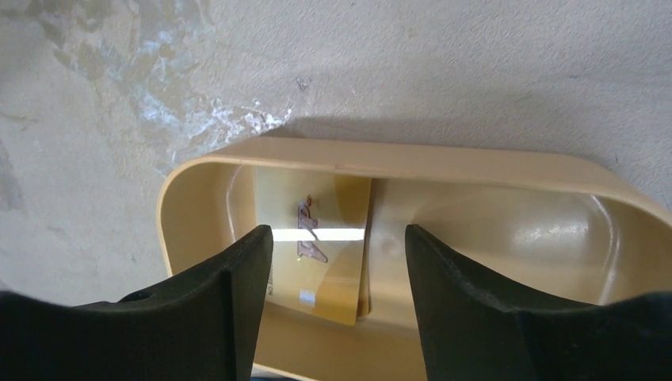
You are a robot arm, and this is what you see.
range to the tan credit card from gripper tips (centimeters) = 1.7
